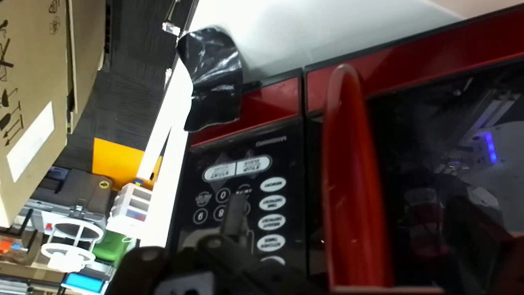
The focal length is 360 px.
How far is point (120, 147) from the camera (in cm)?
197.8
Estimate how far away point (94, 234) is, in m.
2.07
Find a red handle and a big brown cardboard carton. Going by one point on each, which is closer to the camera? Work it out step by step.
Red handle: pixel (357, 241), depth: about 16.0 cm
Big brown cardboard carton: pixel (13, 24), depth: about 69.4 cm
Compare the depths: 16.0 < 69.4
Answer: red handle
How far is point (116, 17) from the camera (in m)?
1.35
